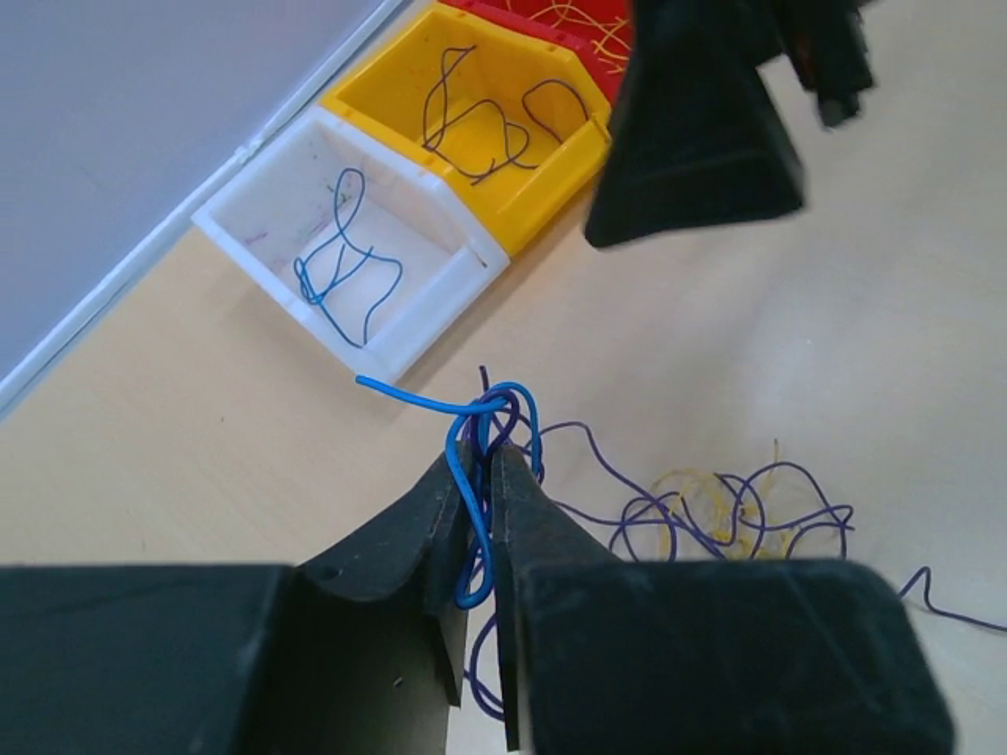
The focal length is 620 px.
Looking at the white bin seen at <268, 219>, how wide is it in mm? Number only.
117
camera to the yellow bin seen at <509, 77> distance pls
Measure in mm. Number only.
439
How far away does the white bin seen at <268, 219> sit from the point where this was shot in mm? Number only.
439
